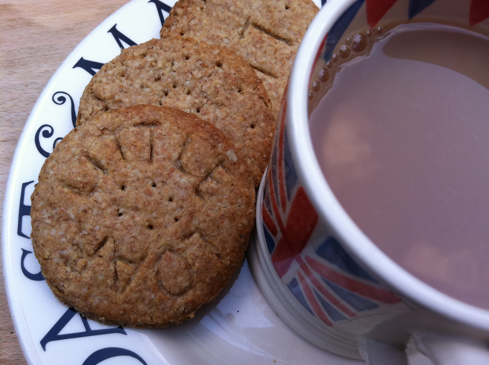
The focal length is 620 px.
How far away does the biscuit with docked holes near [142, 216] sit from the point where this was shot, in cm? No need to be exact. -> About 18 cm.
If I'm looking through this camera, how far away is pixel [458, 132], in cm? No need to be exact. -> About 17 cm.
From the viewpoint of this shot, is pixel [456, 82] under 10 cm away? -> No.
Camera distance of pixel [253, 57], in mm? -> About 208 mm.
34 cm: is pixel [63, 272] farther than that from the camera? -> No.
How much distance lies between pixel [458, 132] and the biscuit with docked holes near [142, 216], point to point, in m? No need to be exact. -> About 0.09 m.
